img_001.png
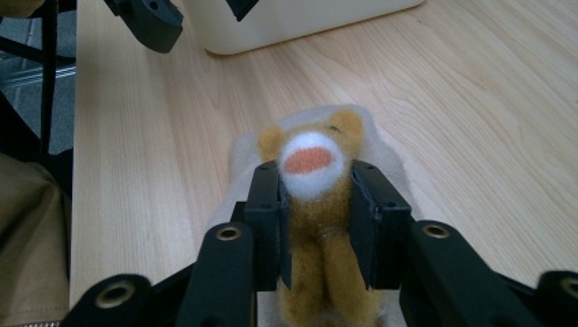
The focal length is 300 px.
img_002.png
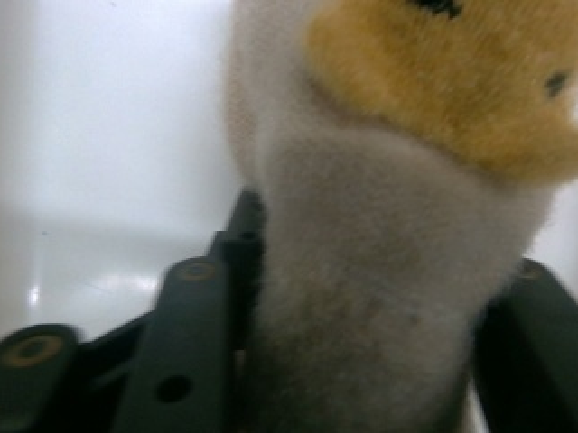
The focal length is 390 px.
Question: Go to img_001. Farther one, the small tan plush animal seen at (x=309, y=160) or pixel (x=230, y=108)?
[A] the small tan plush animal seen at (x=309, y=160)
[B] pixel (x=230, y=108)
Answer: [B] pixel (x=230, y=108)

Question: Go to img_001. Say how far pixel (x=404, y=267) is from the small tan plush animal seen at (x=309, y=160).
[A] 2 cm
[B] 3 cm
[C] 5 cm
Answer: [B] 3 cm

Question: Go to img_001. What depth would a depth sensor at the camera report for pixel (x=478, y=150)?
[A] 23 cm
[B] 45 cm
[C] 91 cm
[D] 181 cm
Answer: [A] 23 cm

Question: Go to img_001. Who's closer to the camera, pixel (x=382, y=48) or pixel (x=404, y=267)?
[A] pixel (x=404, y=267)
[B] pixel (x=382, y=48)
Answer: [A] pixel (x=404, y=267)

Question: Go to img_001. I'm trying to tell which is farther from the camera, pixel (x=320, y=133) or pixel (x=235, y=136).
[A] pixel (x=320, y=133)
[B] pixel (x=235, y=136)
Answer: [B] pixel (x=235, y=136)

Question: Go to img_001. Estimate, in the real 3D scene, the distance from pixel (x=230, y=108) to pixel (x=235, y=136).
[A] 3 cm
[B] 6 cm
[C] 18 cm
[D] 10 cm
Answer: [A] 3 cm

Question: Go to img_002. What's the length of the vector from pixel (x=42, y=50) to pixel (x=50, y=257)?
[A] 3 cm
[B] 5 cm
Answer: [B] 5 cm

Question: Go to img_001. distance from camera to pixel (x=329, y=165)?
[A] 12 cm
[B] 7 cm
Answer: [B] 7 cm

